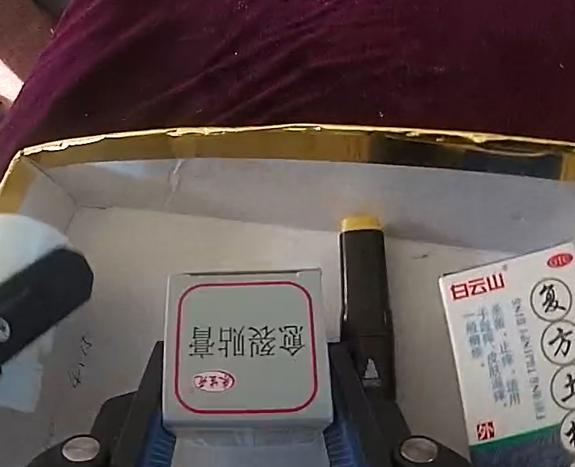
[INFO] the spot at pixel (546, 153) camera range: 4.1 inches
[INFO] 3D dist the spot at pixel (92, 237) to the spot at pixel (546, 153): 6.2 inches
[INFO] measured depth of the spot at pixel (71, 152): 6.3 inches
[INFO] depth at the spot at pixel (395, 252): 5.5 inches
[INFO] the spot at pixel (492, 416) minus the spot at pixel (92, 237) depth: -3.7 inches
